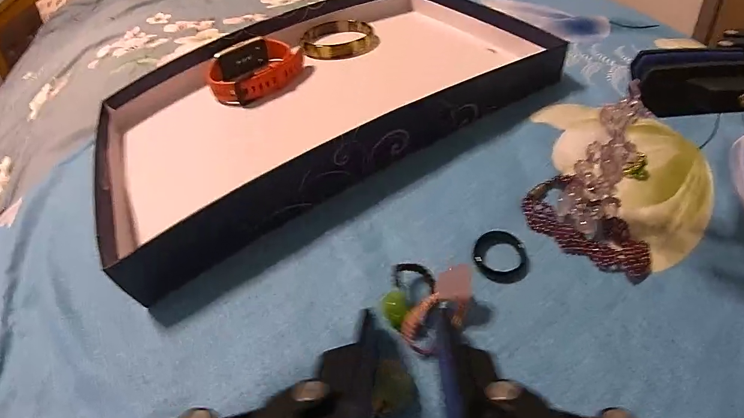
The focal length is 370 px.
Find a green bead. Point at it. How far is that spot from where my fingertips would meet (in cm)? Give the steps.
Where the fingertips would meet: at (403, 324), depth ≈ 13.1 cm
Green bead: at (395, 302), depth ≈ 12.8 cm
Forward = object depth - fingertip depth = 12.8 - 13.1 = -0.3 cm
Right of the fingertips ≈ -0.3 cm
Down from the fingertips ≈ -0.9 cm
Distance = √(forward² + right² + down²) = √((-0.3)² + (-0.3)² + (-0.9)²) = 1.0 cm
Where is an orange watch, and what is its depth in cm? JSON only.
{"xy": [252, 61], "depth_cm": 24.8}
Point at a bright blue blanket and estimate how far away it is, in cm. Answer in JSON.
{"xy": [108, 359], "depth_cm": 11.6}
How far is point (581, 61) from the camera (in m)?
0.262
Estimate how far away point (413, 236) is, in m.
0.156
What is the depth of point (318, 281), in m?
0.144
